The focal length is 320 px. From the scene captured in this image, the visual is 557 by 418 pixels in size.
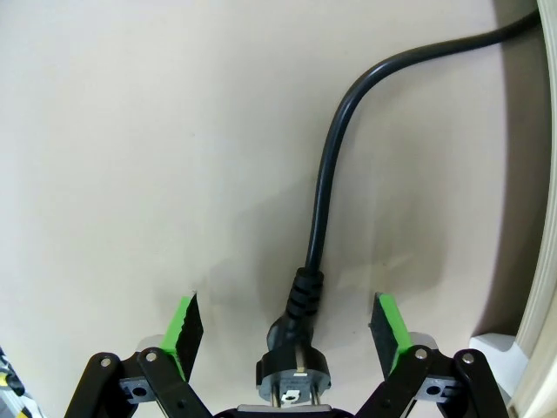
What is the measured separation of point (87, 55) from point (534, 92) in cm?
22.6

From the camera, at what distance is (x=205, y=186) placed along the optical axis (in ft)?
0.46

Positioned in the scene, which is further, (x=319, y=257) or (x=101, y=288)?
(x=101, y=288)

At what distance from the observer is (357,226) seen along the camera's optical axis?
0.14m

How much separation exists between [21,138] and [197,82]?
11.9cm

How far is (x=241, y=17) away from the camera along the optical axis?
0.12 m

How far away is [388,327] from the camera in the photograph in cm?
10.9

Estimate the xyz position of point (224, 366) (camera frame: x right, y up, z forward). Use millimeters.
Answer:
(-33, -91, 174)

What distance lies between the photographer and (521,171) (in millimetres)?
125

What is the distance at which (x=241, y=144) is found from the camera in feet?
0.44

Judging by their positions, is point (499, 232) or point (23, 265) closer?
point (499, 232)

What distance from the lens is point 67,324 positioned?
17.7cm

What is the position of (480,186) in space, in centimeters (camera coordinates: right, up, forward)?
(9.7, 1.4, 13.0)

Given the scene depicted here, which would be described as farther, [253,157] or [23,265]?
[23,265]

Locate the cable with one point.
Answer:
(326, 174)

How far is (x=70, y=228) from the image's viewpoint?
0.15 meters

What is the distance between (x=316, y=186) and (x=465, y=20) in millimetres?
107

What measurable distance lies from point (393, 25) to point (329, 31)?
2.9cm
